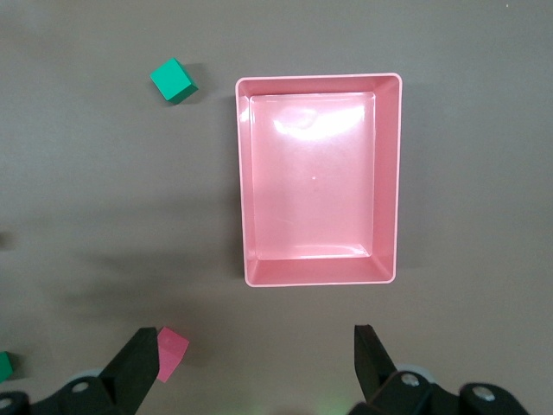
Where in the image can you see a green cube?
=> column 173, row 80
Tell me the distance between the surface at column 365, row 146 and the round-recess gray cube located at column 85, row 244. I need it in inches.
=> No round-recess gray cube in view.
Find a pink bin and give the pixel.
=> column 320, row 78
